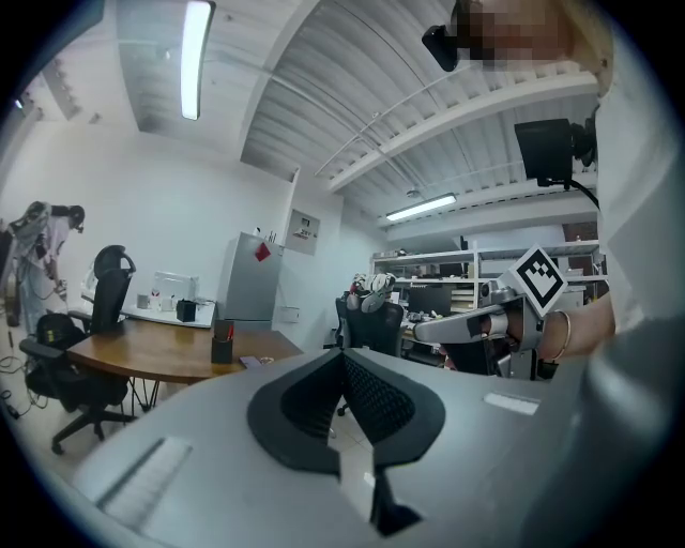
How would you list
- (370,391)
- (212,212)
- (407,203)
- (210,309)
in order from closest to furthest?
(370,391) < (210,309) < (212,212) < (407,203)

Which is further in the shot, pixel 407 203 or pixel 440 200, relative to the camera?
pixel 407 203

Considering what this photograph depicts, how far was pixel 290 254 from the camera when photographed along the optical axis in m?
2.196

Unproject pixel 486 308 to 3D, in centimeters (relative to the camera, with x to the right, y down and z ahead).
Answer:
(15.7, 4.0, 14.0)

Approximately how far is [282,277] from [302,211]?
1.042 m

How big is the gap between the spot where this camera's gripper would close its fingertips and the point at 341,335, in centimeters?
232.1

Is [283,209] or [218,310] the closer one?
[218,310]

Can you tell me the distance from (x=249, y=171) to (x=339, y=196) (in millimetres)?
1570

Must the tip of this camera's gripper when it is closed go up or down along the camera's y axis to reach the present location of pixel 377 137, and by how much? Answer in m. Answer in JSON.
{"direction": "up", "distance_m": 1.736}

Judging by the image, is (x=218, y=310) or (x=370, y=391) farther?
(x=218, y=310)

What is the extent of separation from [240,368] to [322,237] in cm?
225.7

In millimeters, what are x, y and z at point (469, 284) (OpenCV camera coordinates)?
(1917, 185, 2078)

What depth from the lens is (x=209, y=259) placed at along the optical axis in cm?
165.7

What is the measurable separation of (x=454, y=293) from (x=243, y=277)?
8.981ft

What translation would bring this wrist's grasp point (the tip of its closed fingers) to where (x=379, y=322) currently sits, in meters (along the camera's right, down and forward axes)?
(0.277, 0.340, 1.092)

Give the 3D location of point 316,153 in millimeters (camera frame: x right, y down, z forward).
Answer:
(-386, -1741, 2046)

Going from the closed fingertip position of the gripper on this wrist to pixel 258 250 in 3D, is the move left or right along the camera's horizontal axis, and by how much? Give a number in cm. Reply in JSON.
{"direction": "left", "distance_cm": 86.8}

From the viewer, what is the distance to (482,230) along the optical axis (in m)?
2.646

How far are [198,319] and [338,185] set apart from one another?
2.555 m

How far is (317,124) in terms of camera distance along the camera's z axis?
5.100 feet

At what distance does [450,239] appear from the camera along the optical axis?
3333 mm

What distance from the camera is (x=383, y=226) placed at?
12.723ft

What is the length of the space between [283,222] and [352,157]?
1402mm

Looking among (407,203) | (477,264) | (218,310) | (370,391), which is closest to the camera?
(370,391)

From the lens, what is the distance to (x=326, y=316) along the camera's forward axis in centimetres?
256.6

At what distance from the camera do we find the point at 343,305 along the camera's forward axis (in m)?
2.306

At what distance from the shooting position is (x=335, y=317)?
2733mm
